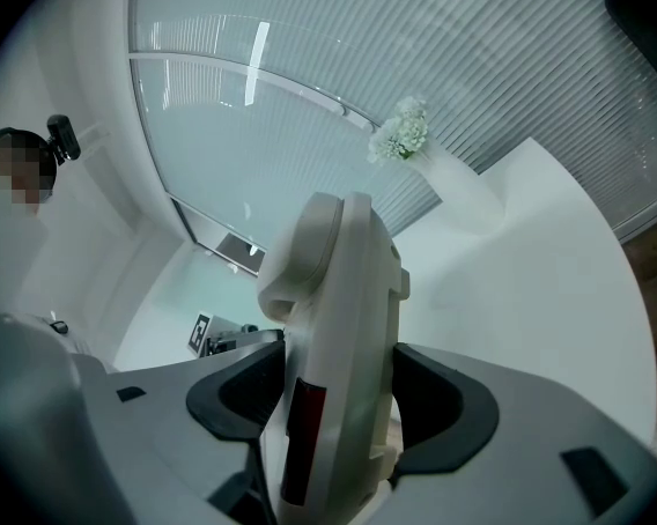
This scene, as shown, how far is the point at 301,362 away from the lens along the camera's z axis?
0.09 m

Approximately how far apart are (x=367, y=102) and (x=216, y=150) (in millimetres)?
693

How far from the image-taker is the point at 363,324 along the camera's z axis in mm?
78

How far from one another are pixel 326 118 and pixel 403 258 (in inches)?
19.60

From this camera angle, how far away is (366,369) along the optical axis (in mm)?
76

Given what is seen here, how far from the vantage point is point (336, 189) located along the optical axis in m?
0.65

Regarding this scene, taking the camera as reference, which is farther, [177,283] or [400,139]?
[177,283]

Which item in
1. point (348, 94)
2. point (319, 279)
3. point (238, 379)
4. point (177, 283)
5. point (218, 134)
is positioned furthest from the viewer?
point (177, 283)

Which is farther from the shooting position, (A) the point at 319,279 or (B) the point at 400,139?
(B) the point at 400,139

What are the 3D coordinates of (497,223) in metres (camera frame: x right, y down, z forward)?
(0.317, -0.070, 0.241)

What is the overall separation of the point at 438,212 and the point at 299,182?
536mm

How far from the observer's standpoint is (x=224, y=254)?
199.1cm

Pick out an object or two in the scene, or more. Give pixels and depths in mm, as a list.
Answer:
- telephone (339, 342): 74 mm

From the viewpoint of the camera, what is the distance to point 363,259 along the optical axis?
0.09 meters

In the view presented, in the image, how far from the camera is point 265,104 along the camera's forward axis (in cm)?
44.3

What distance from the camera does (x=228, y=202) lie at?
3.105ft

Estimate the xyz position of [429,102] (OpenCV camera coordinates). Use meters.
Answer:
(0.256, -0.410, 0.305)

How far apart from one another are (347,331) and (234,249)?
234.3 cm
